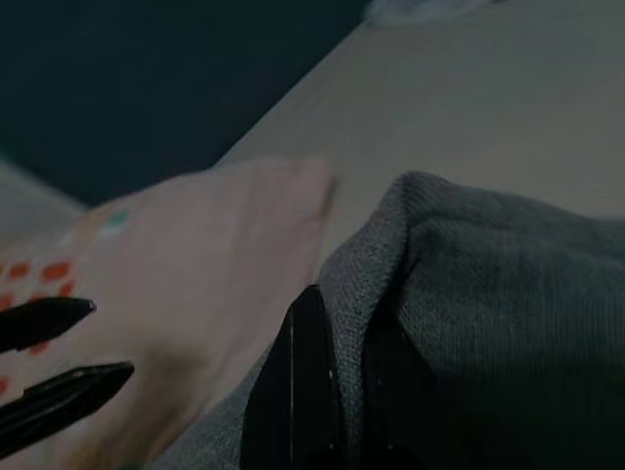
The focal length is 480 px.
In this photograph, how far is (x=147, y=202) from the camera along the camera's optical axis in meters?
0.526

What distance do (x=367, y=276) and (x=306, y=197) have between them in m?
0.503

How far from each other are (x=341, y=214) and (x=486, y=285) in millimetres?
475

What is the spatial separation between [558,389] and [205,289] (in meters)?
0.421

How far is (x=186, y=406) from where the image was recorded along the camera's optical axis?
0.429m

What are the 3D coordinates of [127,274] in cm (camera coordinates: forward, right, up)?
(48.0, -18.7, -4.0)

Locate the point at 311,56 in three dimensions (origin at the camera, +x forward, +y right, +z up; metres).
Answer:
(0.916, -0.002, 0.339)

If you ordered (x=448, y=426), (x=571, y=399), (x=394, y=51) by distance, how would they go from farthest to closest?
(x=394, y=51) → (x=571, y=399) → (x=448, y=426)

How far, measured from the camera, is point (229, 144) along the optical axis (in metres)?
0.871

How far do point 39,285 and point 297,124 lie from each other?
1.614ft

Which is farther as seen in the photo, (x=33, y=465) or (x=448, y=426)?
(x=33, y=465)

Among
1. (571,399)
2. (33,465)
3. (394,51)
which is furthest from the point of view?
(394,51)

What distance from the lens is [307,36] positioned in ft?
2.944

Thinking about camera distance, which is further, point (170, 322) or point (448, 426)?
point (170, 322)

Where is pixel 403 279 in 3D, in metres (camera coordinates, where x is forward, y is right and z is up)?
(0.096, 0.018, -0.009)

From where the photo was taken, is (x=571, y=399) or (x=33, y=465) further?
(x=33, y=465)

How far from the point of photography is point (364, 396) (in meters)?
0.077

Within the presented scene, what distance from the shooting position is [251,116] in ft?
2.886

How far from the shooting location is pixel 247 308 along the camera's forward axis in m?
0.488

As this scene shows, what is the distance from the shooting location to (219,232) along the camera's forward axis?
523 millimetres

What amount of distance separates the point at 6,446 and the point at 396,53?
2.772ft

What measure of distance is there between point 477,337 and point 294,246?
1.474ft

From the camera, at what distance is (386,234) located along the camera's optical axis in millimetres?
93
